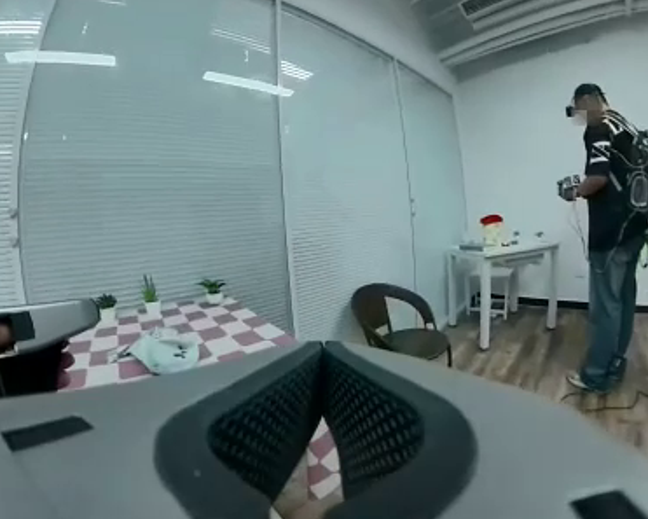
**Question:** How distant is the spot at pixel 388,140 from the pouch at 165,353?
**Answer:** 1.710 meters

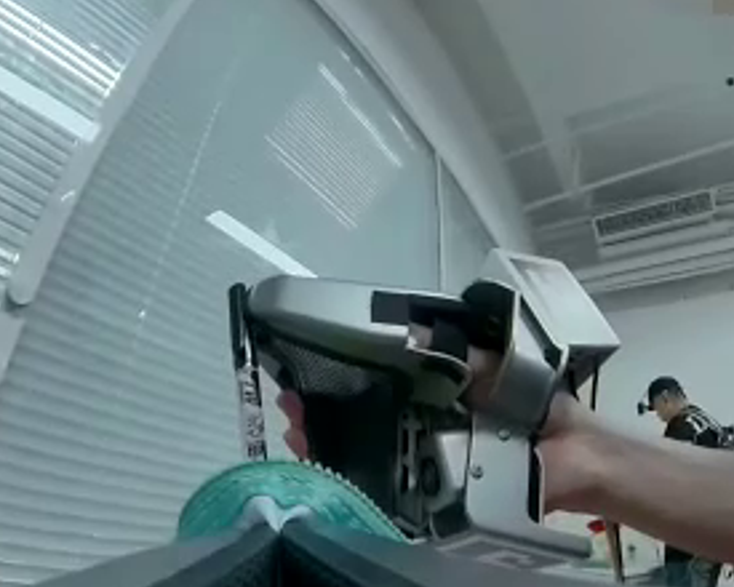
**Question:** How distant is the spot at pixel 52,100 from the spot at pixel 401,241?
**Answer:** 0.941 meters

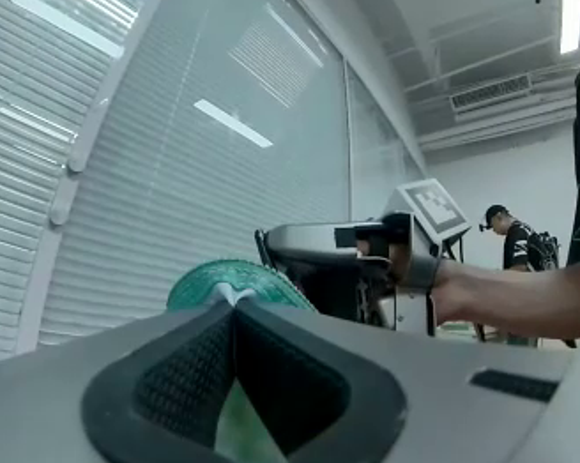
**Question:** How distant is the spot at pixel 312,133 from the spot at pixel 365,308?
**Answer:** 0.892 meters

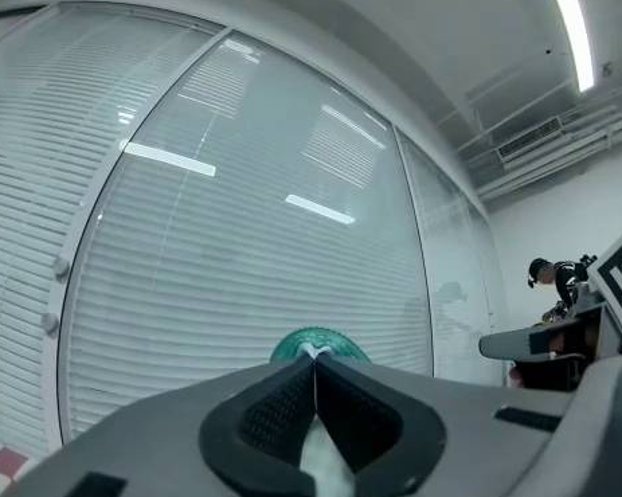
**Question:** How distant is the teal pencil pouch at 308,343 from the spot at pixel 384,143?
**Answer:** 1.148 meters

